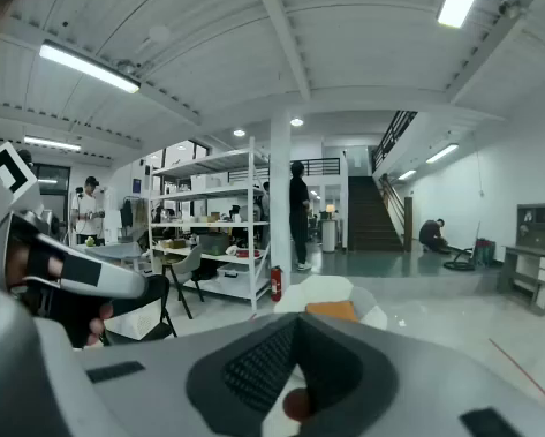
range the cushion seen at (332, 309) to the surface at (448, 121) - 364 cm
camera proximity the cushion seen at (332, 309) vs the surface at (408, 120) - The cushion seen at (332, 309)
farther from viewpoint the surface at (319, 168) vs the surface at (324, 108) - The surface at (319, 168)
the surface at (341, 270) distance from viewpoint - 235 cm
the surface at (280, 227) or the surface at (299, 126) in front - The surface at (280, 227)
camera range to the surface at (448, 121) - 190 cm
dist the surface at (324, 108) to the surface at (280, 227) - 177 cm
